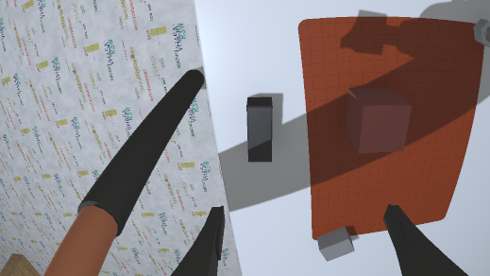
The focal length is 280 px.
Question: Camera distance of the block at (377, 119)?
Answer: 271 mm

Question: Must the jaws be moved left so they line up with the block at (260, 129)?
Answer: yep

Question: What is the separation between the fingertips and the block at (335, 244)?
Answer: 338 mm

